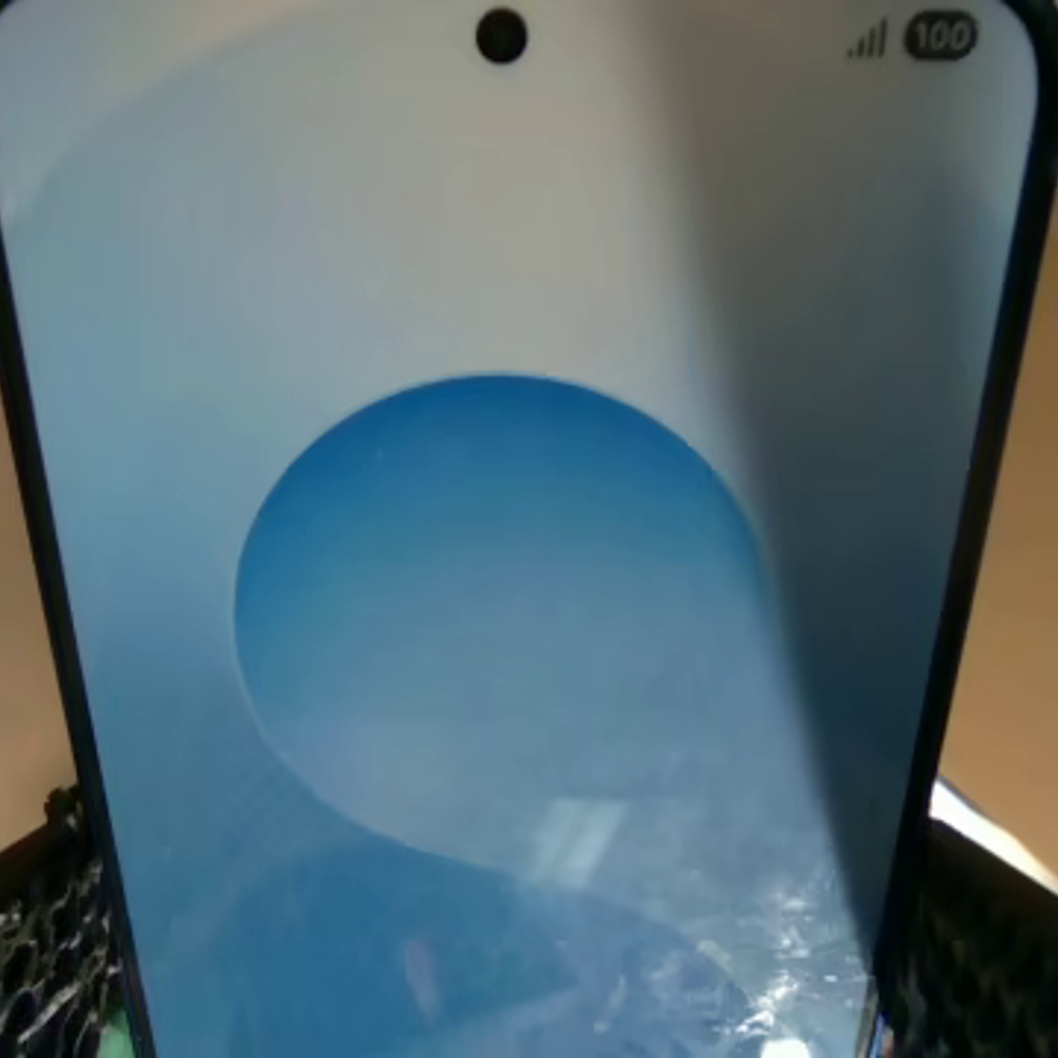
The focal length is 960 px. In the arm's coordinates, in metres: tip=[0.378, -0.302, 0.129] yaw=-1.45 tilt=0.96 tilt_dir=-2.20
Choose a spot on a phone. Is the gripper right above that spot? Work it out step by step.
Phone: at (509, 295)
Spot straight below the gripper: (496, 868)
Gap right in the image ≈ 0.024 m
Gap up in the image ≈ 0.046 m
Image right, in the arm's axes = (cos(yaw), sin(yaw)) = (cos(-1.45), sin(-1.45)) = (0.121, -0.993)
Image up, in the arm's axes = (-sin(yaw), cos(yaw)) = (0.993, 0.121)
Move = gap right × image right + gap up × image up = 0.024 × (0.121, -0.993) + 0.046 × (0.993, 0.121) = (0.049, -0.018) m
New position = tip + move = (0.378, -0.302) + (0.049, -0.018) = (0.427, -0.320) m
Distance to move = √(0.049² + (-0.018)²) = 0.052 m
Lined up (within 0.02 m)? 0.052 ≥ 0.02, so no
